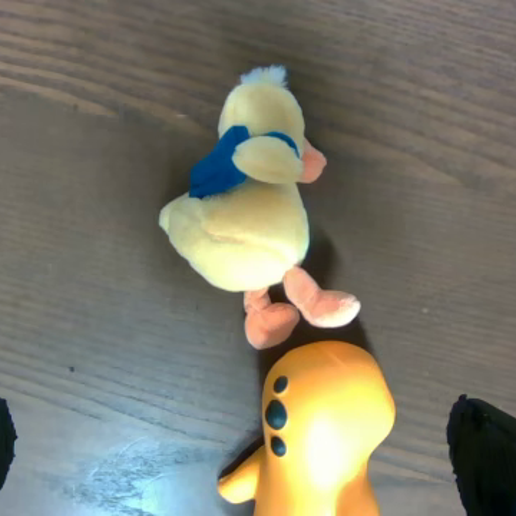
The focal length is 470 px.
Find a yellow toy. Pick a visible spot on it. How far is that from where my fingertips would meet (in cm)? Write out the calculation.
Where the fingertips would meet: pixel (220, 423), depth ≈ 9.5 cm
Yellow toy: pixel (232, 224), depth ≈ 22.1 cm
Ahead = object depth − fingertip depth = 22.1 − 9.5 = 12.6 cm
Right of the fingertips ≈ 0.4 cm
Down from the fingertips ≈ -5.0 cm
Distance = √(ahead² + right² + down²) = √(12.6² + 0.4² + (-5.0)²) = 13.6 cm
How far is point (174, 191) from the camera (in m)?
0.287
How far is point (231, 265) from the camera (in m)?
0.228
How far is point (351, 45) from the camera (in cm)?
30.4
